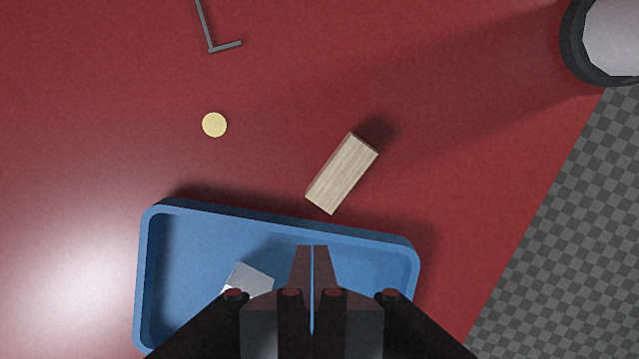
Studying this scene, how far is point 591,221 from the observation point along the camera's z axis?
47.74 inches

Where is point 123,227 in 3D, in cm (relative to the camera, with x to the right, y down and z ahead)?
(-18.6, 4.6, 37.3)

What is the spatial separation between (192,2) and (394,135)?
8.08 inches

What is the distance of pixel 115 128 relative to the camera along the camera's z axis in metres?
0.352

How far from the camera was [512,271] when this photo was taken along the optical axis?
1254mm

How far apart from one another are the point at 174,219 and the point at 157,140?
0.246ft

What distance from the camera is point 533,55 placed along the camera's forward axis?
1.090ft

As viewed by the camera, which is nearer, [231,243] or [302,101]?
[302,101]

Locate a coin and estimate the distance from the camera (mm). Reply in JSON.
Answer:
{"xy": [215, 124], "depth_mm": 348}

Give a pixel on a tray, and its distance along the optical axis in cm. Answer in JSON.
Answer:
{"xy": [212, 250], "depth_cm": 37.3}

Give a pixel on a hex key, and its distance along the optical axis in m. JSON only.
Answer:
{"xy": [209, 35], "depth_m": 0.328}

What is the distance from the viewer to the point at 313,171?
358mm

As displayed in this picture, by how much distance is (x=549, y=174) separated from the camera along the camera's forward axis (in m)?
0.354

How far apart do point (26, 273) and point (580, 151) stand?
1.328 metres

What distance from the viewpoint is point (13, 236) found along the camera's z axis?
377 millimetres

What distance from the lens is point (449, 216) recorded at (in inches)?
14.36

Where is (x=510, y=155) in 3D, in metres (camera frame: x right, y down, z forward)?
(0.171, -0.022, 0.351)

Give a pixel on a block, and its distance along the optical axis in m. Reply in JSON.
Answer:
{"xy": [340, 173], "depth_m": 0.329}

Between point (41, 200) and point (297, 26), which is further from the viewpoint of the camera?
point (41, 200)

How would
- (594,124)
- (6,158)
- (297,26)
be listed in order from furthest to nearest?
1. (594,124)
2. (6,158)
3. (297,26)

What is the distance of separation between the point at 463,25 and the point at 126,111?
0.300 metres
